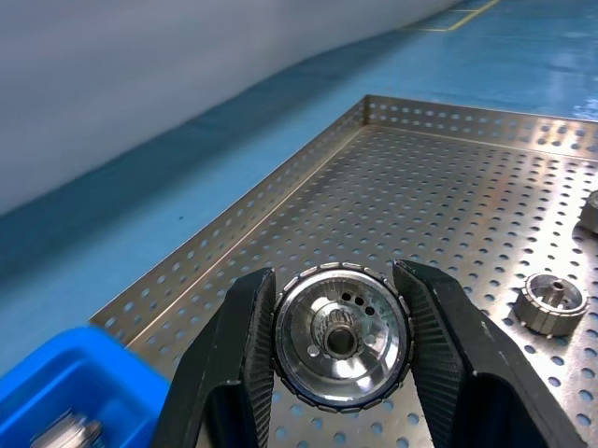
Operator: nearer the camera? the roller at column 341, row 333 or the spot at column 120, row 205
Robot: The roller at column 341, row 333
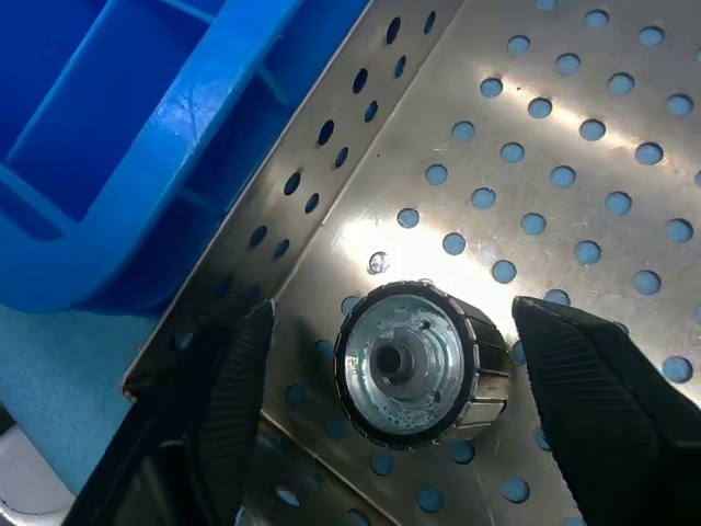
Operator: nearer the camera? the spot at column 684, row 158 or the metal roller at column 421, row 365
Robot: The metal roller at column 421, row 365
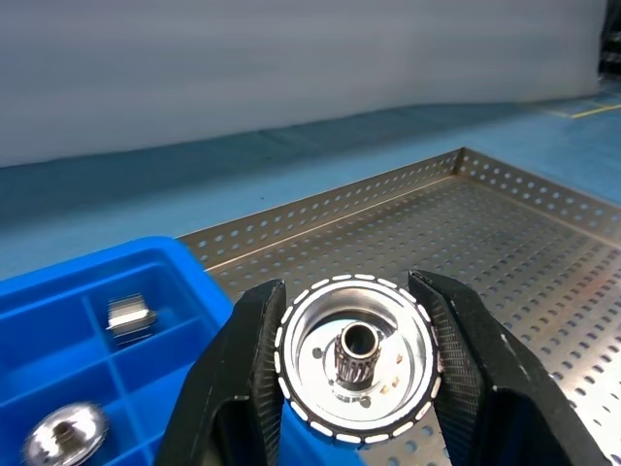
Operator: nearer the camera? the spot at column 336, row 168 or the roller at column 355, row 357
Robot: The roller at column 355, row 357
